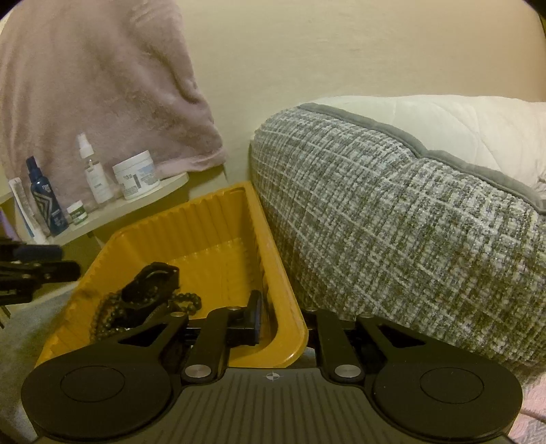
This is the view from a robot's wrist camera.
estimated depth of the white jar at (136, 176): 12.6in
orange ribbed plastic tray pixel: (218, 222)
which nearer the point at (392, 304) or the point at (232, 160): the point at (392, 304)
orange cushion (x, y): no orange cushion in this image
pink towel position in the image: (102, 85)
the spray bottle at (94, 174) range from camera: 12.4in
